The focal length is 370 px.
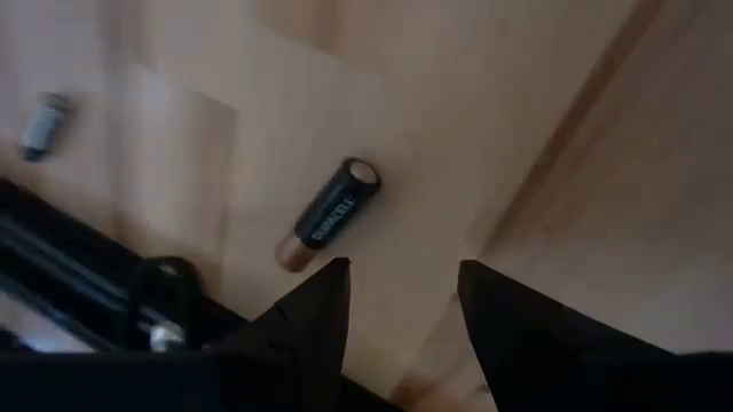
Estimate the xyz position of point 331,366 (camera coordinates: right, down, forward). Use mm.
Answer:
(-8, 34, 80)

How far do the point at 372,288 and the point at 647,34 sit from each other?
0.109 meters

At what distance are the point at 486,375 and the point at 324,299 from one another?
0.045m

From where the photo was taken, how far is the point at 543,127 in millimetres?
96

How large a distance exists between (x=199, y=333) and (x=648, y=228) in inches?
6.91

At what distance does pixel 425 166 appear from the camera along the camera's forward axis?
11.2 cm

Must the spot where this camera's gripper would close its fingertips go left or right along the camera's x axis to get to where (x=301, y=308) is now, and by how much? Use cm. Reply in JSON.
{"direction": "left", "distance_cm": 2.3}

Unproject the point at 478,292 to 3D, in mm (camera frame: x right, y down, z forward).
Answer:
(27, 20, 90)

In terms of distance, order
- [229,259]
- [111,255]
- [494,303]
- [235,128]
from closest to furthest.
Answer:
[494,303] < [235,128] < [229,259] < [111,255]

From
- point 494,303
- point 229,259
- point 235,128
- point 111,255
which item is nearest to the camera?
point 494,303

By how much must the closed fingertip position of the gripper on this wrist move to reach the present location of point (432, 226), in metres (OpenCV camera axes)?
(0.010, -0.014, 0.011)

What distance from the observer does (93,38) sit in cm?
13.7

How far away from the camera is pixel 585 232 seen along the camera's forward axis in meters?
0.104

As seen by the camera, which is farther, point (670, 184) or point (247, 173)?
point (247, 173)

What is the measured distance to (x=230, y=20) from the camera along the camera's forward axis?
114mm

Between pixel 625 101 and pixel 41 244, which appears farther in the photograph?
pixel 41 244

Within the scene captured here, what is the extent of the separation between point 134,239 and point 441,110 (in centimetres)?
16.3

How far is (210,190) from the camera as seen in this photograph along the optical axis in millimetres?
149

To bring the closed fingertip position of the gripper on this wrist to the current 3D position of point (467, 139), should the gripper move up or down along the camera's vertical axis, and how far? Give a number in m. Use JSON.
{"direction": "up", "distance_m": 0.039}

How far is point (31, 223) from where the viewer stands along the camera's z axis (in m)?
0.187

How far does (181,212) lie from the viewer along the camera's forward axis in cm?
16.1

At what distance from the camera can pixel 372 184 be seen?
0.117m

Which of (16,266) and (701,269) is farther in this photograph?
(16,266)

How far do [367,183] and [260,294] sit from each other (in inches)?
3.27

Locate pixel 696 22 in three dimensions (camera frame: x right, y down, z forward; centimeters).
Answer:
(6.9, -3.9, 7.7)

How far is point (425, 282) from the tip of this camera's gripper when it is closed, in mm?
24

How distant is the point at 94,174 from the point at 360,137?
13.8 centimetres
